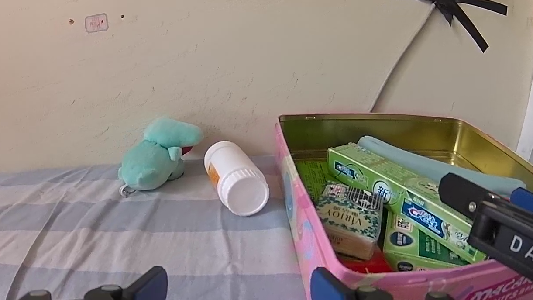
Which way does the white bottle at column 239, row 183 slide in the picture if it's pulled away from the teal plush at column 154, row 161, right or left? right
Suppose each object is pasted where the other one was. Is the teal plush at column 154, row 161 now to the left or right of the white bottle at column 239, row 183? right
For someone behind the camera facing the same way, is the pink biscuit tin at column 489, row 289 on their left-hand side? no
